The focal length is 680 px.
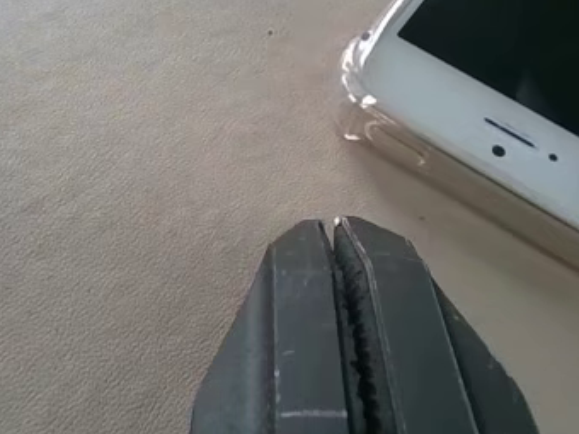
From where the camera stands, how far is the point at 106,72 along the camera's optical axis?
5.19 inches

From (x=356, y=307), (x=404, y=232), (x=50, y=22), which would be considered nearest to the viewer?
(x=356, y=307)

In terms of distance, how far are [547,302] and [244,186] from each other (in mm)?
55

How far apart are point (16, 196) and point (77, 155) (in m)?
0.013

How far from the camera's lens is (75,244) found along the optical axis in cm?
10.7

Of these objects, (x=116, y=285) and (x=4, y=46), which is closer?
(x=116, y=285)

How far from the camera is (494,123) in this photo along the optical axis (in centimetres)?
11.6

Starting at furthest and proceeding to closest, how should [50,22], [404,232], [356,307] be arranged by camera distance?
1. [50,22]
2. [404,232]
3. [356,307]

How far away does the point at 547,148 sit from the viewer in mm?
115

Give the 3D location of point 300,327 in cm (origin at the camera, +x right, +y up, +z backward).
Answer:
(0.1, -1.3, -8.0)

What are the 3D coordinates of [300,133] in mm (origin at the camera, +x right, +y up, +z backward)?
(2, 16, -126)

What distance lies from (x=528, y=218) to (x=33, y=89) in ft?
0.305

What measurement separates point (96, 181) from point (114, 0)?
5.1cm

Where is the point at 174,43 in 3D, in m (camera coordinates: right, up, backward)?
(-0.024, 0.037, -0.141)

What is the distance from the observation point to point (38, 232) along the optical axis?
0.353 ft

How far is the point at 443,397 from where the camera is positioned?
66 mm

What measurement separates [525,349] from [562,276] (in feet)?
0.047

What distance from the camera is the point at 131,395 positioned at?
3.83 inches

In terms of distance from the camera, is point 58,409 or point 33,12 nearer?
point 58,409

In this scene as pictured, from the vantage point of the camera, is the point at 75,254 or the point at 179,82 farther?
the point at 179,82

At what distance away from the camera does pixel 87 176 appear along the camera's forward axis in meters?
0.116

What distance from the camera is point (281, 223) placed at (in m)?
0.120
